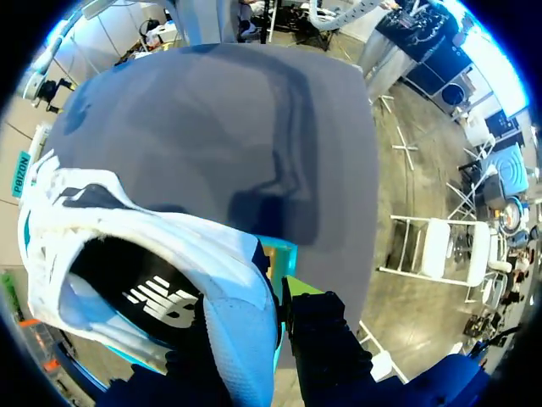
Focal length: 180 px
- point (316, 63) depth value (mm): 445
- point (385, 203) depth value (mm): 1218
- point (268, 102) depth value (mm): 403
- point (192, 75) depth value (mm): 403
